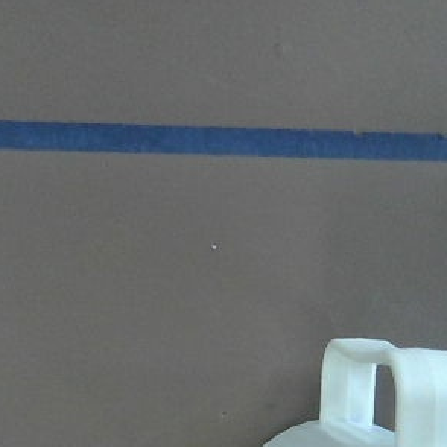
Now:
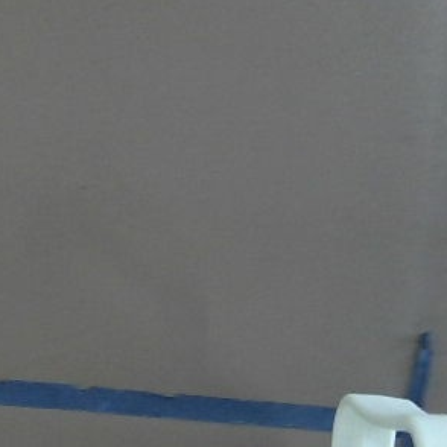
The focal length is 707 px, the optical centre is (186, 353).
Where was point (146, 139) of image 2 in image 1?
out of view
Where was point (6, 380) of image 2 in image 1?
[368, 132]
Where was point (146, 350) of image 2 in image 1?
out of view
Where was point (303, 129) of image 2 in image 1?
out of view
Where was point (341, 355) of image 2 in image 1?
out of view
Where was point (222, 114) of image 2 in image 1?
out of view
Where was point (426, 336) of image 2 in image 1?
out of view
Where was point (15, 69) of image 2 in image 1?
out of view
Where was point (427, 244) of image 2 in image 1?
out of view
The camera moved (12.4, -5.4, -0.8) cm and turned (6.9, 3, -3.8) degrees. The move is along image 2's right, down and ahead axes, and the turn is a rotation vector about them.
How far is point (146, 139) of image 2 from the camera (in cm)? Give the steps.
Same point in image 1: out of view, so can't triangulate
Depth by eye ≈ 27.9 cm
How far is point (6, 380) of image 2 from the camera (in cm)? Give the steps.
Same point in image 1: (368, 132)
Lens distortion: small
Corrected for the turn = (368, 132) rotated by (-6.9, -3, 3.8) degrees = (335, 235)
Parallax in x = 335 − 6 = 329 px
Pixels from centre = 335 − 186 = 149 px
Depth = (focal length × move right − pixels from centre × move ahead) ÷ parallax = (707 × 12.4 − 149 × (-0.8)) ÷ 329 = (8766.8 − (-119.2)) ÷ 329 = 8886 ÷ 329 = 27.0 cm
